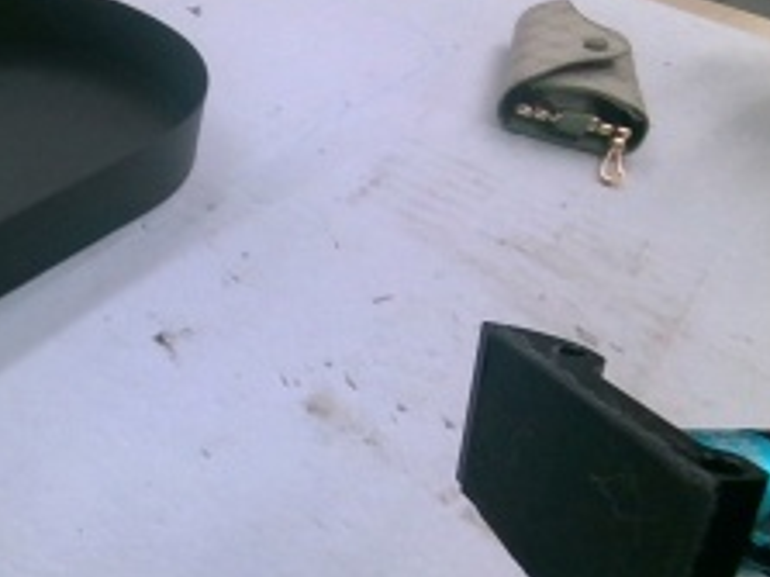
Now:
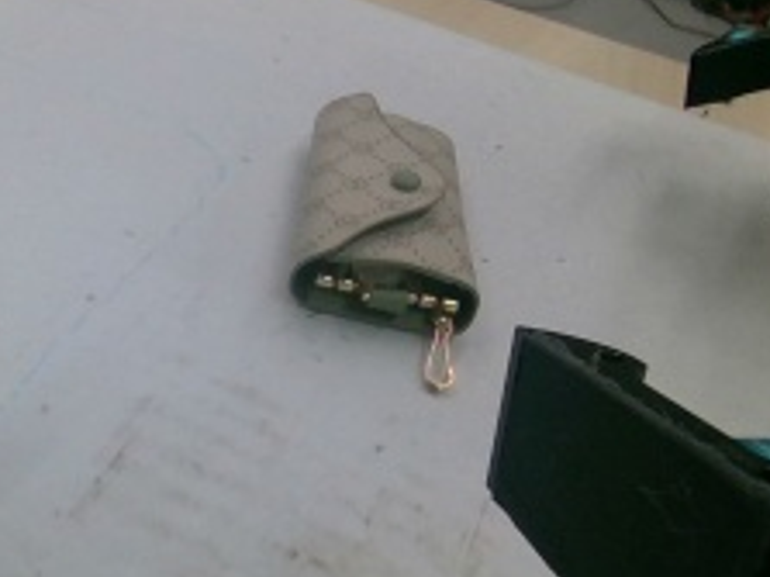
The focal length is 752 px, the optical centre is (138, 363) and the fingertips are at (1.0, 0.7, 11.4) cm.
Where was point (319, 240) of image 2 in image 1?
[526, 71]
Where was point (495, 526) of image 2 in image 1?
[653, 254]
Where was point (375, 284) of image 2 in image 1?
[566, 107]
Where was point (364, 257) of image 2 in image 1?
[560, 84]
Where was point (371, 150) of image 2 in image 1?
[567, 28]
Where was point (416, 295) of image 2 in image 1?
[596, 123]
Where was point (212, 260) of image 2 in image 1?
[434, 96]
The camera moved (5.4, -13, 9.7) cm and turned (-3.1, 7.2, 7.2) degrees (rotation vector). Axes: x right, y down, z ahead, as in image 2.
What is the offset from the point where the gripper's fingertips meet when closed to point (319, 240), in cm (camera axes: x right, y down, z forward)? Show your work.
Same point in image 1: (526, 71)
Lens distortion: small
Corrected for the turn = (526, 71) rotated by (3.1, -7.2, -7.2) degrees = (381, 0)
Shift in y = 0 − 240 = -240 px
Pixels from centre = 0 − 363 = -363 px
Depth = (focal length × move down − pixels from centre × move ahead) ÷ shift = (752 × (-13) − (-363) × 9.7) ÷ (-240) = (-9776 − (-3521.1)) ÷ (-240) = -6254.9 ÷ (-240) = 26.1 cm
Right of the camera = (x − centre x) × depth ÷ focal length = (319 − 138) × 26.1 ÷ 752 = 6.3 cm
Down from the camera = (y − centre y) × depth ÷ focal length = (240 − 363) × 26.1 ÷ 752 = -4.3 cm
Offset = (right, down, depth) − fingertips = (6.3, -4.3, 26.1) − (1.0, 0.7, 11.4) = (5.3, -5.0, 14.7) cm
Between the fingers? no
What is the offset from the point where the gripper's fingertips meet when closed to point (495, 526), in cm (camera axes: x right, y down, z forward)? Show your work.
Same point in image 1: (653, 254)
Lens distortion: small
Corrected for the turn = (653, 254) rotated by (3.1, -7.2, -7.2) degrees = (511, 167)
Shift in y = 167 − 526 = -359 px
Pixels from centre = 167 − 363 = -196 px
Depth = (focal length × move down − pixels from centre × move ahead) ÷ shift = (752 × (-13) − (-196) × 9.7) ÷ (-359) = (-9776 − (-1901.2)) ÷ (-359) = -7874.8 ÷ (-359) = 21.9 cm
Right of the camera = (x − centre x) × depth ÷ focal length = (495 − 138) × 21.9 ÷ 752 = 10.4 cm
Down from the camera = (y − centre y) × depth ÷ focal length = (526 − 363) × 21.9 ÷ 752 = 4.7 cm
Offset = (right, down, depth) − fingertips = (10.4, 4.7, 21.9) − (1.0, 0.7, 11.4) = (9.4, 4.0, 10.5) cm
Between the fingers? no
